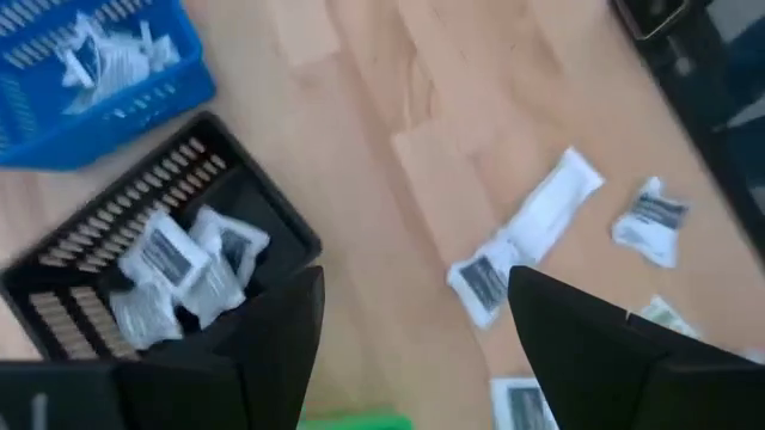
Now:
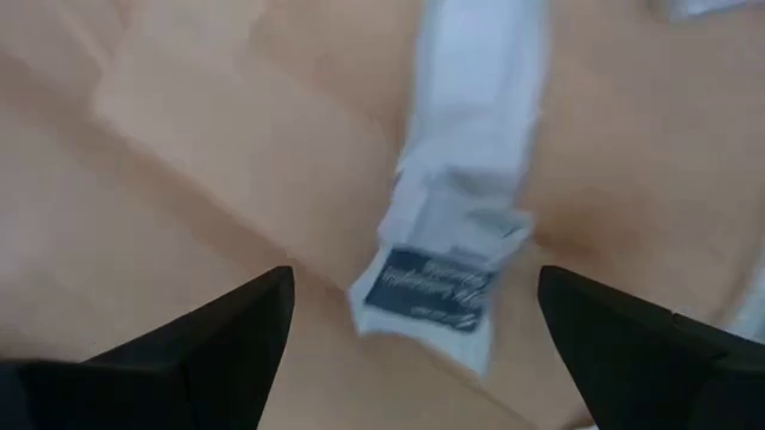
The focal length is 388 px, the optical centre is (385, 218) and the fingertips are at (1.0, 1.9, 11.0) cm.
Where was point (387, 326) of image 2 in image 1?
[456, 286]
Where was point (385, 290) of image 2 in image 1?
[467, 270]
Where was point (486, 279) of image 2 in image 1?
[503, 289]
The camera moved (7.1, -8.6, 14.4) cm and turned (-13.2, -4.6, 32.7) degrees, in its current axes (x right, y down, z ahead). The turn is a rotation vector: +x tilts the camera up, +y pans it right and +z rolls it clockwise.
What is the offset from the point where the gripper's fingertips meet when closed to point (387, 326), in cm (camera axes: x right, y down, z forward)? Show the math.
In image 1: (456, 286)
Lens distortion: small
Without the rotation = (456, 286) rotated by (13.2, 4.6, -32.7) degrees = (488, 142)
Parallax in y = 142 - 326 = -184 px
Pixels from centre = 142 - 218 = -76 px
Depth = (focal length * move down - pixels from centre * move ahead) / parallax = (388 * (-8.6) - (-76) * 14.4) / (-184) = (-3336.8 - (-1094.4)) / (-184) = -2242.4 / (-184) = 12.2 cm
Right of the camera = (x - centre x) * depth / focal length = (387 - 385) * 12.2 / 388 = 0.1 cm
Down from the camera = (y - centre y) * depth / focal length = (326 - 218) * 12.2 / 388 = 3.4 cm
From the fingertips = (right, down, depth) - fingertips = (0.1, 3.4, 12.2) - (1.0, 1.9, 11.0) = (-0.9, 1.5, 1.2) cm
Between the fingers? no
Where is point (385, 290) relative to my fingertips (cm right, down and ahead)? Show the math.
In image 1: (467, 270)
Lens distortion: small
Without the rotation = (467, 270) rotated by (13.2, 4.6, -32.7) degrees = (490, 122)
Parallax in y = 122 - 290 = -168 px
Pixels from centre = 122 - 218 = -96 px
Depth = (focal length * move down - pixels from centre * move ahead) / parallax = (388 * (-8.6) - (-96) * 14.4) / (-168) = (-3336.8 - (-1382.4)) / (-168) = -1954.4 / (-168) = 11.6 cm
Right of the camera = (x - centre x) * depth / focal length = (385 - 385) * 11.6 / 388 = 0.0 cm
Down from the camera = (y - centre y) * depth / focal length = (290 - 218) * 11.6 / 388 = 2.2 cm
From the fingertips = (right, down, depth) - fingertips = (0.0, 2.2, 11.6) - (1.0, 1.9, 11.0) = (-1.0, 0.3, 0.6) cm
Between the fingers? maybe
